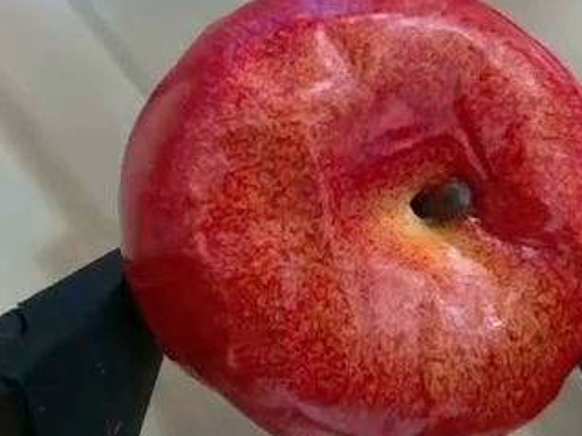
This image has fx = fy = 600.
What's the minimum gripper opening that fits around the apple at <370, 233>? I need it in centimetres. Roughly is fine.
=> ~7 cm.
